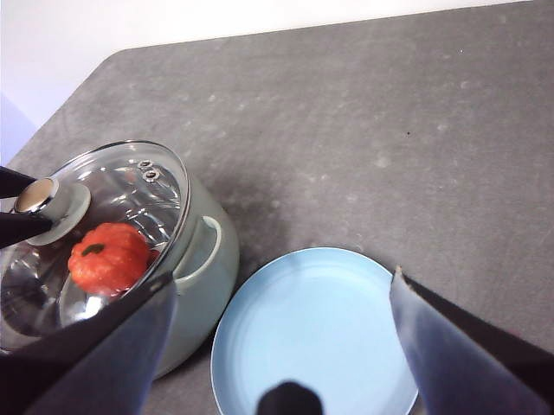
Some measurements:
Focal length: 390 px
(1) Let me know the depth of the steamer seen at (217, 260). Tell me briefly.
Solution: About 33.8 centimetres from the camera.
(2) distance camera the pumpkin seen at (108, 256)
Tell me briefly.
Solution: 39.3 centimetres, roughly.
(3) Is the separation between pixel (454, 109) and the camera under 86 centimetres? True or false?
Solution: true
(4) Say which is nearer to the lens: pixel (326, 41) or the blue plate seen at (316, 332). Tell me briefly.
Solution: The blue plate seen at (316, 332) sits closer.
